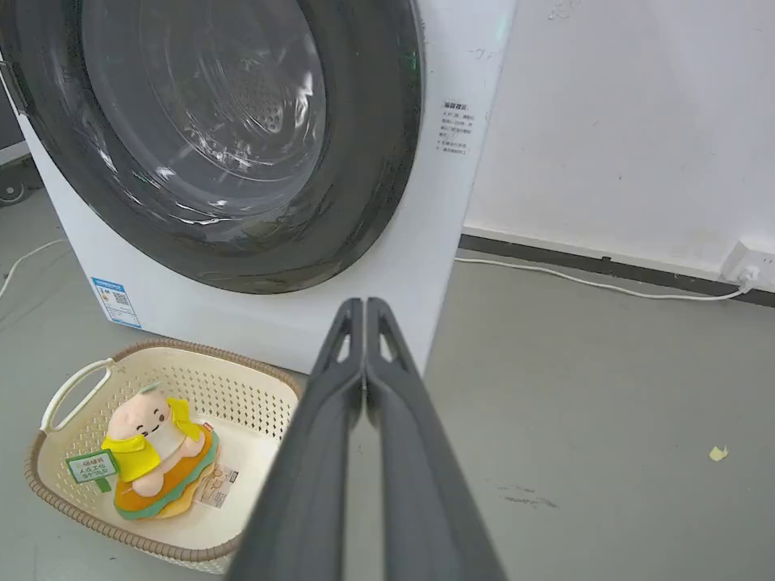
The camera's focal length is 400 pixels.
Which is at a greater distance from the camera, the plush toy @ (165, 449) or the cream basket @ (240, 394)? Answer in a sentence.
When the plush toy @ (165, 449) and the cream basket @ (240, 394) are compared by camera distance, the farther is the cream basket.

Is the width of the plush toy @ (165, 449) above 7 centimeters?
Yes

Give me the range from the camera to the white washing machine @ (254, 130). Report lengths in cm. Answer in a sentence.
In this image, the depth of the white washing machine @ (254, 130) is roughly 48.8 centimeters.

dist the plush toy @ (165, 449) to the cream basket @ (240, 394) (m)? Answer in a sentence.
The distance separating the plush toy @ (165, 449) and the cream basket @ (240, 394) is roughly 0.128 meters.

